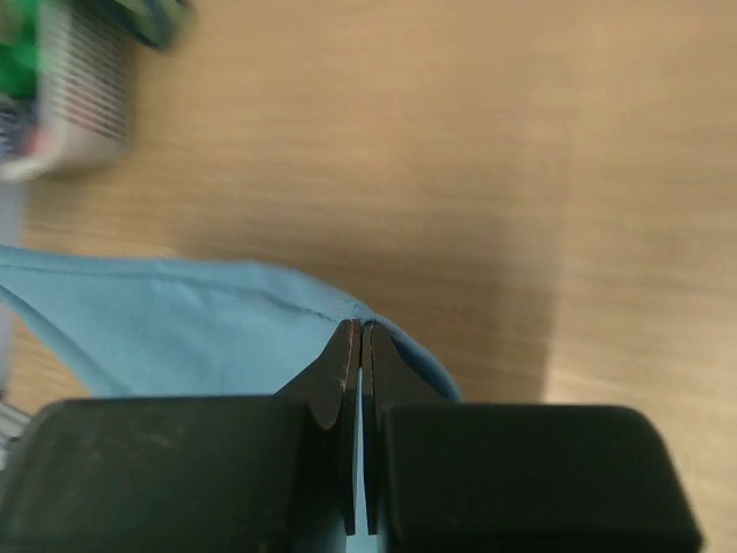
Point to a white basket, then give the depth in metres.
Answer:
(75, 110), 0.463 metres

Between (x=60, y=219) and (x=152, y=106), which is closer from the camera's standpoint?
(x=152, y=106)

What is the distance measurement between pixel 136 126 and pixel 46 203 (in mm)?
224

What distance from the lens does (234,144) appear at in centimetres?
48.8

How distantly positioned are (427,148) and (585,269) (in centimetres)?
16.0

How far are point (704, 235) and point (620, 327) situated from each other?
0.259 ft

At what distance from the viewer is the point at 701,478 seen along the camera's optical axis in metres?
0.29

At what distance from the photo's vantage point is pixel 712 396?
0.938 feet

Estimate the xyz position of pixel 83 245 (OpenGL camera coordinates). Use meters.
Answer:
(-0.391, 0.041, -0.609)

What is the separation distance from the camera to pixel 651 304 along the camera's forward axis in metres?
0.30

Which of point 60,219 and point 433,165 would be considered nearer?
point 433,165

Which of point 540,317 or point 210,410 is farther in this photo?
point 540,317

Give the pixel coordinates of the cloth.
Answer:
[174,317]

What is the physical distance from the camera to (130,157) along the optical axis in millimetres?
561

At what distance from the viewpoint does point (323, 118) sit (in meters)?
0.43

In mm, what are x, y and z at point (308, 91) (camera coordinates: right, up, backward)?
(-61, 182, -444)

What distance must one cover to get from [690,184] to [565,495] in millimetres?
340

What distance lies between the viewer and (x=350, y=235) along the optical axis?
1.363ft

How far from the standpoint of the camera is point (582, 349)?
12.69 inches
